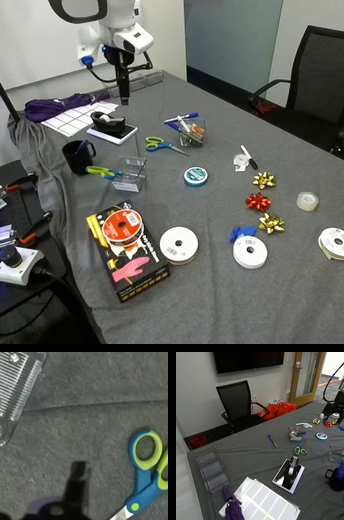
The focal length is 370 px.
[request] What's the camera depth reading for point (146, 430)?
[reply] 44 centimetres
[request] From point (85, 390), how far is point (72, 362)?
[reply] 3 centimetres
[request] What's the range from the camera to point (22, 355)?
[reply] 40 centimetres
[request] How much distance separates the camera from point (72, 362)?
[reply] 41 centimetres
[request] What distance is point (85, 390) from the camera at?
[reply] 42 centimetres
